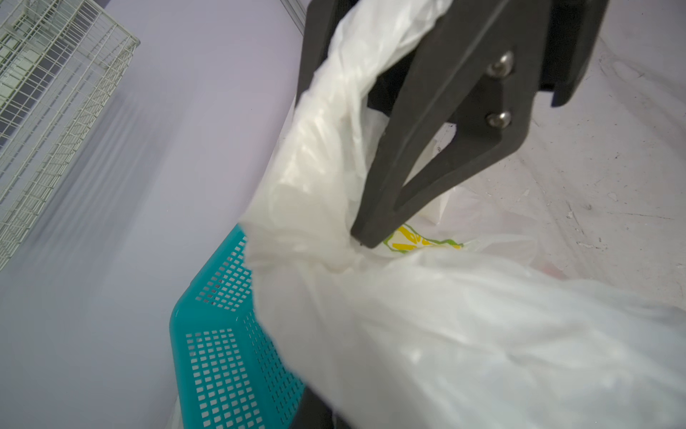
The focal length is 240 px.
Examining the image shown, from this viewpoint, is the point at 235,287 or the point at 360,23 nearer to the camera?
the point at 360,23

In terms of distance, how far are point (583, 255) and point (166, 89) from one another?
656mm

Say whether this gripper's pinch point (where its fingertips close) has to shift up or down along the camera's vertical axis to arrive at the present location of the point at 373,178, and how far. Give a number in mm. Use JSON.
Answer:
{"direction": "up", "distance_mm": 60}

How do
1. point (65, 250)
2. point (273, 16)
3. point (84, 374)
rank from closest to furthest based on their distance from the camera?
1. point (65, 250)
2. point (84, 374)
3. point (273, 16)

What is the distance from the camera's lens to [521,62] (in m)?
0.067

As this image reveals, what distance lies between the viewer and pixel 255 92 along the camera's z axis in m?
0.594

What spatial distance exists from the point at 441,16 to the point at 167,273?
560 mm

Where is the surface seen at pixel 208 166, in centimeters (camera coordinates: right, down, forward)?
(-27.4, -8.9, 51.7)

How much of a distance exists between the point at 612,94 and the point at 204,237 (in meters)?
0.685

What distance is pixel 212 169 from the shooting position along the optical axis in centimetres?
52.2

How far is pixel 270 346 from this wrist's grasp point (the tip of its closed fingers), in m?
0.366

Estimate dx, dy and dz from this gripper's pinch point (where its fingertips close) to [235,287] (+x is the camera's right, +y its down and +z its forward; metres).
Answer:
(-0.182, 0.079, 0.343)

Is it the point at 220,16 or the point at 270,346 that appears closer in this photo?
the point at 270,346

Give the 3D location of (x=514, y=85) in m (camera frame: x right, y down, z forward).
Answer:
(0.053, -0.035, 0.072)

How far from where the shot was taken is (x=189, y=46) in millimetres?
471

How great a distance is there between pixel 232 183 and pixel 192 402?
38.5 cm

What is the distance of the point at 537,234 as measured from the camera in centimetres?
27.8

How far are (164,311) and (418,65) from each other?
577 mm

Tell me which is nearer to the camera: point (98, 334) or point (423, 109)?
point (423, 109)

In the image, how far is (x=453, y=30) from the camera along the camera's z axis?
60 mm

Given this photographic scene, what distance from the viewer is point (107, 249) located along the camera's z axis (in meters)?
0.394

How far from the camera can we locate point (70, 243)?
0.360m

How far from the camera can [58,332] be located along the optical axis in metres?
0.356

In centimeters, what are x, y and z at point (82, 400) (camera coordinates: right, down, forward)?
(-40.4, 28.0, 38.1)

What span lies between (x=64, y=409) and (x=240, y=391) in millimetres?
271

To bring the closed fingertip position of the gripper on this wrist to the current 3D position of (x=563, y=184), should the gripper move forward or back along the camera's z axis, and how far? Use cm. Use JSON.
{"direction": "forward", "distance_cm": 19.0}

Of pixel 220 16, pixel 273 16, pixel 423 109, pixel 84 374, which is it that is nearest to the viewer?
pixel 423 109
